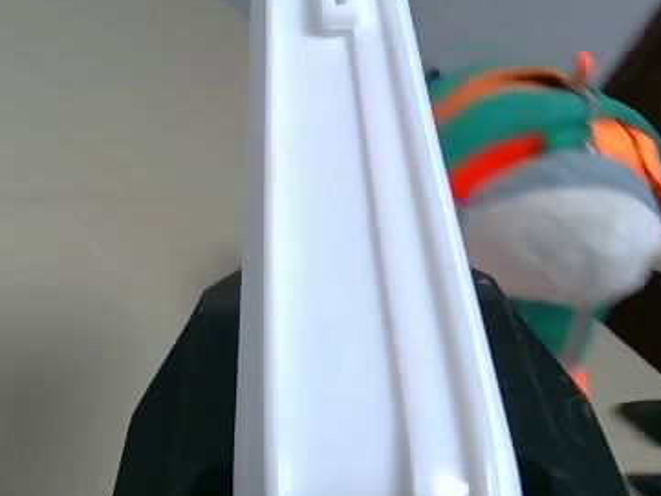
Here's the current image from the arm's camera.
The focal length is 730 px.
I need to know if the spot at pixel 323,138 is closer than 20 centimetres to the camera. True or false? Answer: true
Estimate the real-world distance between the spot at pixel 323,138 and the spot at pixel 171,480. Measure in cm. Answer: The distance from the spot at pixel 323,138 to the spot at pixel 171,480 is 4.9 centimetres.
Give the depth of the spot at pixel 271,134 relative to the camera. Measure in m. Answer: Measured from the camera, the spot at pixel 271,134 is 0.099 metres away.
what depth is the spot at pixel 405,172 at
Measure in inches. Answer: The estimated depth of the spot at pixel 405,172 from the camera is 3.7 inches.
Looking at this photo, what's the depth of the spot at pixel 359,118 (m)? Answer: The spot at pixel 359,118 is at a depth of 0.101 metres.
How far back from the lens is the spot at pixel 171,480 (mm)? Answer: The camera sees the spot at pixel 171,480 at a depth of 74 millimetres.
